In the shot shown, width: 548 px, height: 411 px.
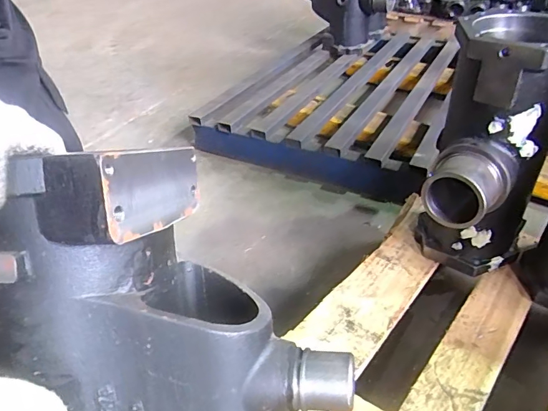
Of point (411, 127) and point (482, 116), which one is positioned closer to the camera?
point (482, 116)

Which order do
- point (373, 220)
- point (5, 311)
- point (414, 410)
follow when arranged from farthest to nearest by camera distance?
1. point (373, 220)
2. point (414, 410)
3. point (5, 311)

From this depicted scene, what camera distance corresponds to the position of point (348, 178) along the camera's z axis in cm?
129.2

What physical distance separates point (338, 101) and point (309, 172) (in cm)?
40.7

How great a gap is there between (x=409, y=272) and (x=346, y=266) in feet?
0.638

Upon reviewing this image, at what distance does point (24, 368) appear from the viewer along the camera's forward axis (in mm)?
336

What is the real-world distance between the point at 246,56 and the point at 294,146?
4.121 ft

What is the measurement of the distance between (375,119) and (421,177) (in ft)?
1.520

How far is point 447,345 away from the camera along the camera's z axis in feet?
2.208

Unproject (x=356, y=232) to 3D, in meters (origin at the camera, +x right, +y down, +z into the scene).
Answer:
(0.218, 0.071, 1.114)

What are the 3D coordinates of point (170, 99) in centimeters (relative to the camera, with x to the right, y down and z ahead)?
(-42.8, -43.8, 182.7)

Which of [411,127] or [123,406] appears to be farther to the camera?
[411,127]

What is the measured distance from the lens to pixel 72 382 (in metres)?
0.341

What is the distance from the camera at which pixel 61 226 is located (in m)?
0.315

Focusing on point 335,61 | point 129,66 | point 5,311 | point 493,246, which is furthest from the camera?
point 129,66

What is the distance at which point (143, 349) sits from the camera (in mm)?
343

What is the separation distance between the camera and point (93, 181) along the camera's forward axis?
0.303m

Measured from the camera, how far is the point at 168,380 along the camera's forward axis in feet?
1.137

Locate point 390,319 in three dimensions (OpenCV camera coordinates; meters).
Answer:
(0.204, 0.198, 0.731)

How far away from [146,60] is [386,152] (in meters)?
1.404

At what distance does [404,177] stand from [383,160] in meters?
0.094

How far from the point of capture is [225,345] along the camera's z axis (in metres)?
0.345

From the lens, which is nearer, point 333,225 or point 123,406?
point 123,406
